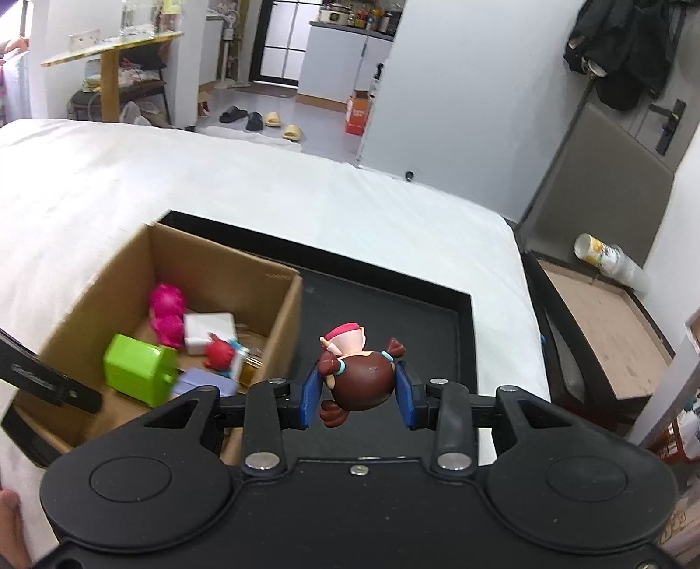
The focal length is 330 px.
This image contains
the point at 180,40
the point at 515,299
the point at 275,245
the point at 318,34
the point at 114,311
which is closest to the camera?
the point at 114,311

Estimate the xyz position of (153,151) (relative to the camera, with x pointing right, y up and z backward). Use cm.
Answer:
(-45.7, 30.3, -57.3)

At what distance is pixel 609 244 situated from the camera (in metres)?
0.67

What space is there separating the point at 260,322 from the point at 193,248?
0.10 metres

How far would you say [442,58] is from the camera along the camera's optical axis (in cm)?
120.8

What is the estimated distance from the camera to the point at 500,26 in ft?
3.33

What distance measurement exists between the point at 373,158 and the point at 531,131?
0.83 metres

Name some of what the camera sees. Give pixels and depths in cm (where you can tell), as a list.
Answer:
- tray floor (394,315): 39.0 cm
- box (280,315)
- can (600,254): 62.4 cm
- pink hat (363,377): 12.3 cm
- low black-framed table (604,333): 51.7 cm

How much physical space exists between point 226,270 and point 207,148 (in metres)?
0.49

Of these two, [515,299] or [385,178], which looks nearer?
[515,299]

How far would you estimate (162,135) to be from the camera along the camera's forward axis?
0.64 metres

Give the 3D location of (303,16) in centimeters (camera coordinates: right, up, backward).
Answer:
(-54.8, 262.3, -232.6)

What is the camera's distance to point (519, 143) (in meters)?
1.36

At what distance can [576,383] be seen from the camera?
40.2cm

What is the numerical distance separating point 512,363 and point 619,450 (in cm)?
35.6

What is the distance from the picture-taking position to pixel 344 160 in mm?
1796

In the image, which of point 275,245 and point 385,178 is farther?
point 385,178

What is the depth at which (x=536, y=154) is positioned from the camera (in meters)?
1.37
